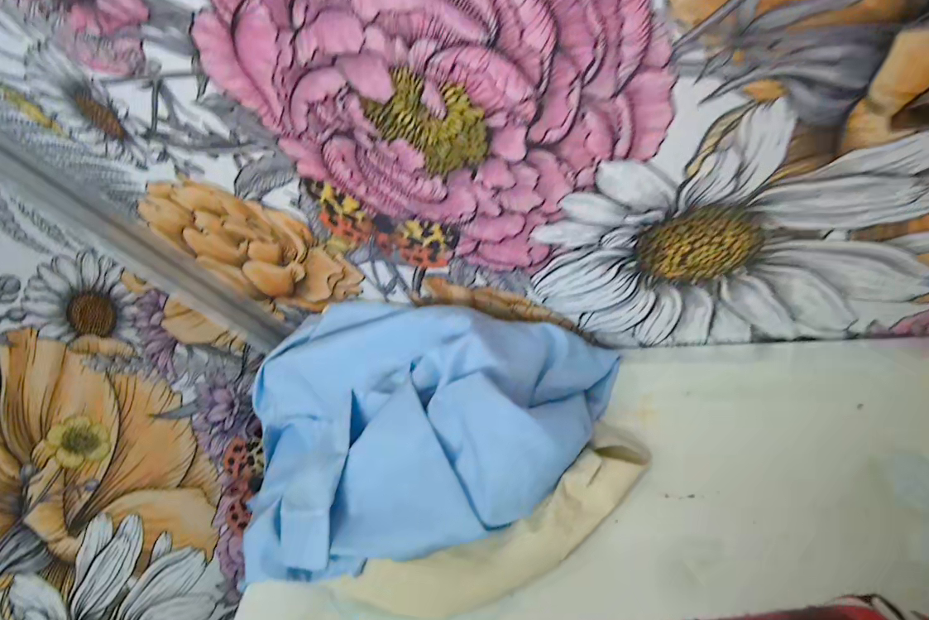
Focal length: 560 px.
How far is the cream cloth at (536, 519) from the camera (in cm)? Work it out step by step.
Real size ≈ 31.5 cm
Edges: (377, 610), (650, 455)
Size in the image = sqrt((650 - 377)^2 + (610 - 455)^2) = 314 px
Depth = focal length * real size / size in the image = 560 * 31.5 / 314 = 56.2 cm
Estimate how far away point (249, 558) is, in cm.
64.2
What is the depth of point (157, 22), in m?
0.40
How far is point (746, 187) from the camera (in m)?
0.38
